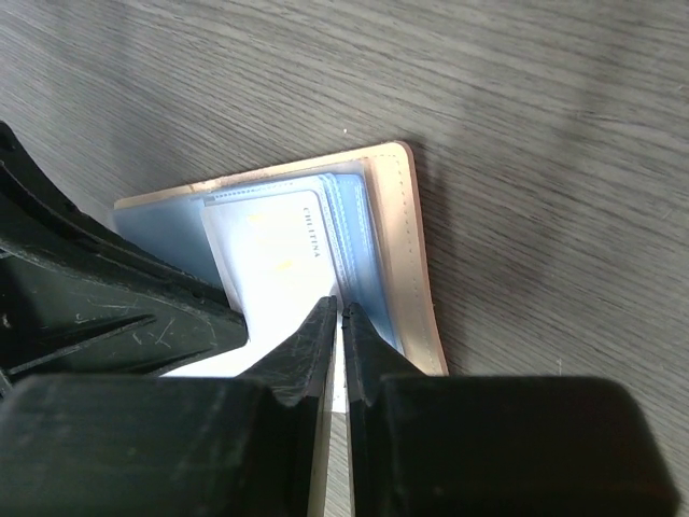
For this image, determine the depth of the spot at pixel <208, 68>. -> 0.157 m.
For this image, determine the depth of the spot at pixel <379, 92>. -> 0.127 m.
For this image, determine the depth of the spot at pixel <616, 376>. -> 0.118 m.
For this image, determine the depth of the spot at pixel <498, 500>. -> 0.028 m.
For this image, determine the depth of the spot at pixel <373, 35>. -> 0.122 m.
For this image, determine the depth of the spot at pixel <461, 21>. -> 0.109 m.
